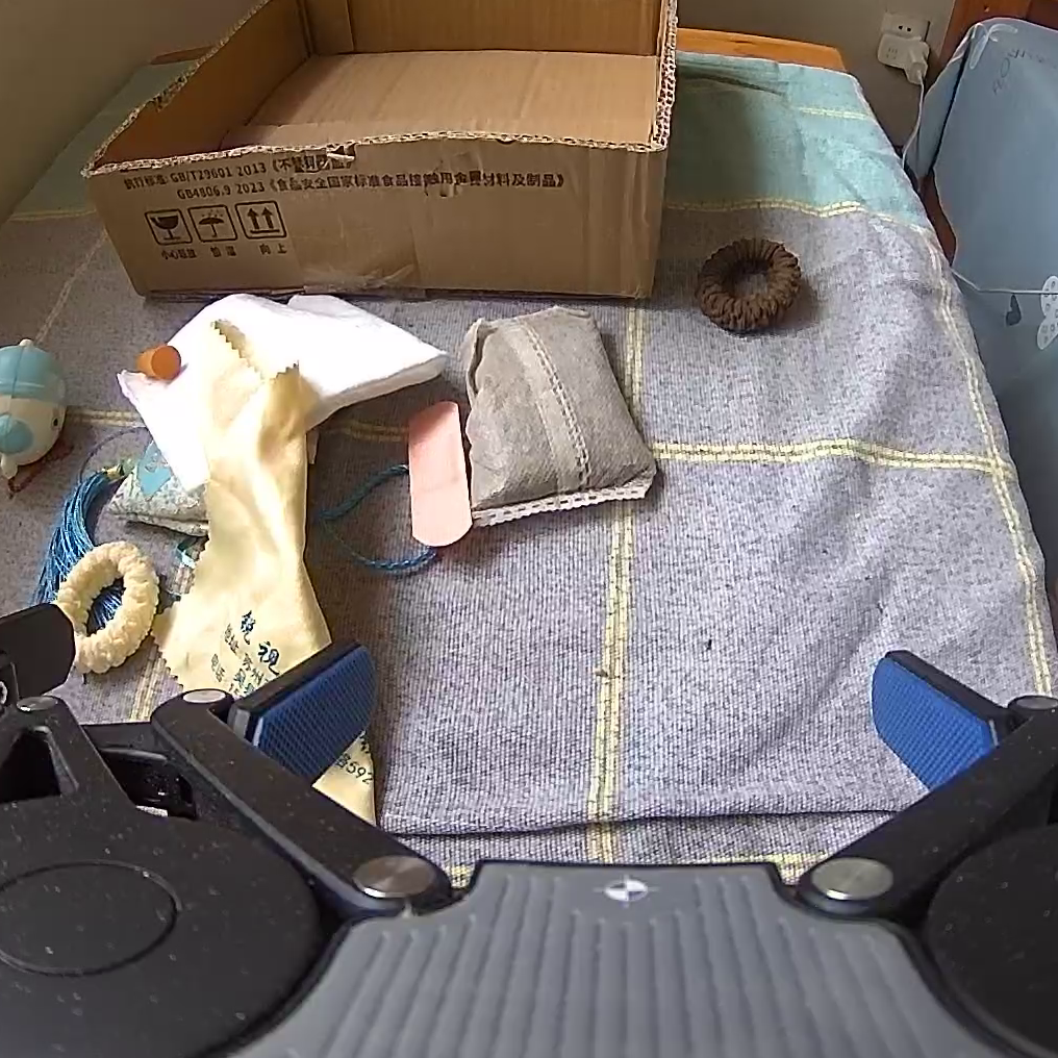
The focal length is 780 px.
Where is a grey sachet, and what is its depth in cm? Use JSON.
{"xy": [549, 405], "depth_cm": 26.3}
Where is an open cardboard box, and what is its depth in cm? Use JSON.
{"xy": [403, 228], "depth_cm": 28.8}
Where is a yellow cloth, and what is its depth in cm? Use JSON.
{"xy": [257, 509], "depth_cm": 21.0}
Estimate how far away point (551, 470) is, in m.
0.254
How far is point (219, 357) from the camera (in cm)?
23.2
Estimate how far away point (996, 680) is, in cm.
23.0
